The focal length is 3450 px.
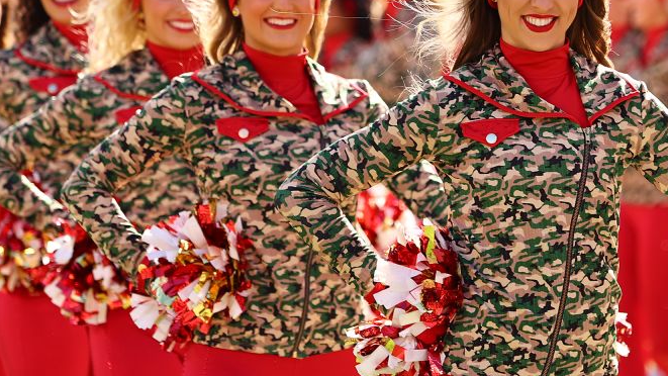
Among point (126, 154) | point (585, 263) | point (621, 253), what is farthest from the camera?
point (621, 253)

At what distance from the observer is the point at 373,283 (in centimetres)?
784

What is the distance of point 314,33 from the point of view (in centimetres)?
936

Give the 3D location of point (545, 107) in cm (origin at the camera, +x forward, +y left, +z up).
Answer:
(742, -45, 17)

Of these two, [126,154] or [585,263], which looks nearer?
[585,263]

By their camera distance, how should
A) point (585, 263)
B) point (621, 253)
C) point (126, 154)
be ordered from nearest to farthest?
point (585, 263)
point (126, 154)
point (621, 253)

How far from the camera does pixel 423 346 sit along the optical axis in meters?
7.63

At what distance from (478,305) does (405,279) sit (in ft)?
0.69

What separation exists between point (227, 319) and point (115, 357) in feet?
2.99

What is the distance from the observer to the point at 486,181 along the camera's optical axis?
7.36m

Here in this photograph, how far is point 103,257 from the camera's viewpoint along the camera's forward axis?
9483 millimetres

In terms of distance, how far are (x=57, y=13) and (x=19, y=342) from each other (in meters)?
1.31

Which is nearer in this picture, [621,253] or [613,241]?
[613,241]

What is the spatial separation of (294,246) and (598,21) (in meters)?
1.02

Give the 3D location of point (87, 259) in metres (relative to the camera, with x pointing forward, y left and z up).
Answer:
(9.55, 0.68, -0.20)

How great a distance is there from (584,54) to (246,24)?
1330mm

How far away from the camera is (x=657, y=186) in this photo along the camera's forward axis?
770 cm

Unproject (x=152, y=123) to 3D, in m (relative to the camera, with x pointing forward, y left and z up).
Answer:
(8.69, 0.46, 0.16)

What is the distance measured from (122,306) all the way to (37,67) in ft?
5.41

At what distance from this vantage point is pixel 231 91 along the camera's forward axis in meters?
8.73

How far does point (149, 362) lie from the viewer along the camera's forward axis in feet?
30.5

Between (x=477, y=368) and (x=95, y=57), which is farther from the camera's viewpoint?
(x=95, y=57)

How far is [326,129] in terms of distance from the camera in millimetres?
8736
